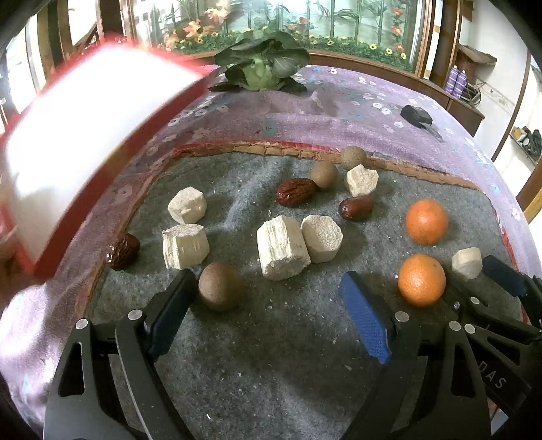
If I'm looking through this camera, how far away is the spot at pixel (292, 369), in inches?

The depth is 3.4 inches.

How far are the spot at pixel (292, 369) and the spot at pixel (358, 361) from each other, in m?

Just about 0.036 meters.

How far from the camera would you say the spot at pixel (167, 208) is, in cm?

Around 14.8 centimeters.

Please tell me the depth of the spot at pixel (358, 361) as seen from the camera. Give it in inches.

Estimated at 3.4 inches.

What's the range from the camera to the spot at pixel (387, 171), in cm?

Approximately 17.0 centimeters.

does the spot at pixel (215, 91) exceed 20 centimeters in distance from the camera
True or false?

True.

